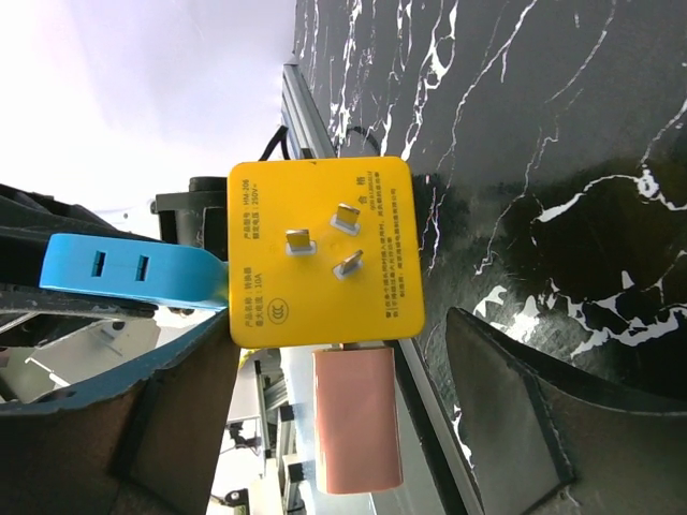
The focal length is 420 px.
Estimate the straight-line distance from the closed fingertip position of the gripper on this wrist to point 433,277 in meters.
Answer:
0.09

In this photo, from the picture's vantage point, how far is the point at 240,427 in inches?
124.03

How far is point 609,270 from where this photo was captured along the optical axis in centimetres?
11.7

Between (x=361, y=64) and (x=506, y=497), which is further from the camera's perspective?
(x=361, y=64)

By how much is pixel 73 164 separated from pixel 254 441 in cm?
287.3

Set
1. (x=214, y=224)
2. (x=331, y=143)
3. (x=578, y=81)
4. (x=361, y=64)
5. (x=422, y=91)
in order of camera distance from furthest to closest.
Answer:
1. (x=331, y=143)
2. (x=214, y=224)
3. (x=361, y=64)
4. (x=422, y=91)
5. (x=578, y=81)

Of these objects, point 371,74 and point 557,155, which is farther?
point 371,74

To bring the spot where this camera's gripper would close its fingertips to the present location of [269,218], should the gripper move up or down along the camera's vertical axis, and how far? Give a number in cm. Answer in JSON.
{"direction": "up", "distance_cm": 3.3}

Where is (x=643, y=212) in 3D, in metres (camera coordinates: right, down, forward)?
(0.076, -0.013, 0.106)

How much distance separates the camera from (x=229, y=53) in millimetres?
588

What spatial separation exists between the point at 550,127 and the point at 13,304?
184 mm

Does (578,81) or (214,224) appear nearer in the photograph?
(578,81)

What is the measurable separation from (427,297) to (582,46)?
0.14 meters

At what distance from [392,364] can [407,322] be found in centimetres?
1.5

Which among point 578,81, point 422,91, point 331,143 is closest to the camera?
point 578,81

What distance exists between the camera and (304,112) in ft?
1.65

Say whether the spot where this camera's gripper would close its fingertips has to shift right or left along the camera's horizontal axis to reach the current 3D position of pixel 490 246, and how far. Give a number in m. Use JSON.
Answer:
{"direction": "right", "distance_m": 0.059}

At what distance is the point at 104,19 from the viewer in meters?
0.52

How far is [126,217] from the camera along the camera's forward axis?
397 millimetres

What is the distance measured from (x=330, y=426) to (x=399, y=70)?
0.20 m

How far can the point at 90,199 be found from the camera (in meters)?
0.70

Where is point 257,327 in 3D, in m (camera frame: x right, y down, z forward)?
(-0.027, 0.019, 0.124)

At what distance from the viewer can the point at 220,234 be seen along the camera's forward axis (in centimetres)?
36.7

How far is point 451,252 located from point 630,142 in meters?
0.10

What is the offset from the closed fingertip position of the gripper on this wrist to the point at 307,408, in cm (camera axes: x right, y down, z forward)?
(-5.8, 19.6, 46.9)

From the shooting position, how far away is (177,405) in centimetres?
9.4

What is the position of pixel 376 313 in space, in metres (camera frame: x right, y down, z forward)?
(0.009, 0.016, 0.127)
